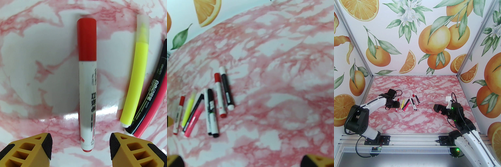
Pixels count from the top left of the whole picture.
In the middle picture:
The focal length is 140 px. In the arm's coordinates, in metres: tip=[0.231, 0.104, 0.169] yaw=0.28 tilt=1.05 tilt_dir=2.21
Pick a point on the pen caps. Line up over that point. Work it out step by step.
Pen caps: at (218, 78)
Spot straight below the gripper: (292, 161)
Error right in the picture ≈ -0.175 m
Error up in the picture ≈ 0.231 m
Picture right, in the arm's axes = (cos(yaw), sin(yaw)) = (cos(0.28), sin(0.28)) = (0.961, 0.276)
Picture up, in the arm's axes = (-sin(yaw), cos(yaw)) = (-0.276, 0.961)
Move = error right * picture right + error up * picture up = -0.175 * (0.961, 0.276) + 0.231 * (-0.276, 0.961) = (-0.232, 0.174) m
New position = tip + move = (0.231, 0.104) + (-0.232, 0.174) = (-0.001, 0.278) m
Length of the move = sqrt((-0.232)^2 + 0.174^2) = 0.290 m
Already lined up (within 0.02 m)? 0.290 >= 0.02, so no
